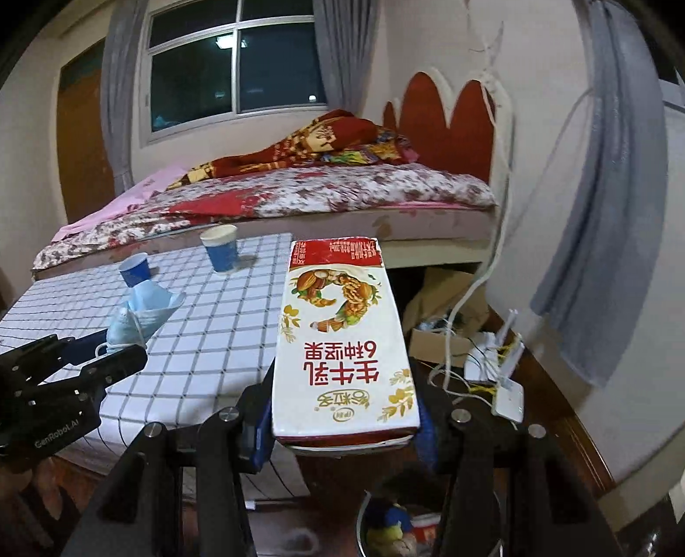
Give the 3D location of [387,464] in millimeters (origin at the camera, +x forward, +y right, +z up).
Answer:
(542, 112, -457)

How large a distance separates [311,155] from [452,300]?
1095 mm

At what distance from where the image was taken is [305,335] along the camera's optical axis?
103 millimetres

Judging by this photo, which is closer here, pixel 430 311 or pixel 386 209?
pixel 386 209

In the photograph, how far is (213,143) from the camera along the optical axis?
1.77m

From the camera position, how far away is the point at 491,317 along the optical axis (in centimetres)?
95.5

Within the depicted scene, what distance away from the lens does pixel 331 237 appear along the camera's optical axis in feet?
2.53

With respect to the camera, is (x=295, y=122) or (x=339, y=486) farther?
(x=295, y=122)

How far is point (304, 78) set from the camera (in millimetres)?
1727

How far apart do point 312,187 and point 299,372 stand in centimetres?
75.1

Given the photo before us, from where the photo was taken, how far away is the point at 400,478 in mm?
349

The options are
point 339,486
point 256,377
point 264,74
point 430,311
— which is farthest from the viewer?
point 264,74

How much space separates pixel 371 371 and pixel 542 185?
0.88 metres

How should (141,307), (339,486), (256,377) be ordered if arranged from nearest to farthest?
(141,307) < (256,377) < (339,486)

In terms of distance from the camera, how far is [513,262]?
82.4 cm

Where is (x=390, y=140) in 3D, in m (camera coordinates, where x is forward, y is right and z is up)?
(1.390, 0.272, 0.798)

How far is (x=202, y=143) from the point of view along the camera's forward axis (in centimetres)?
175.0

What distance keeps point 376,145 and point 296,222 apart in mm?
922

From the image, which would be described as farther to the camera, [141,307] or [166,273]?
[166,273]

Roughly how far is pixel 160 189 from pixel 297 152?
839 millimetres

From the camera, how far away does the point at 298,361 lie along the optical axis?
0.10 meters

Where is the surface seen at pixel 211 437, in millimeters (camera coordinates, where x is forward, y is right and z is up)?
(61, -38, -45)

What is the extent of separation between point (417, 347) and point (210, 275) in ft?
2.12
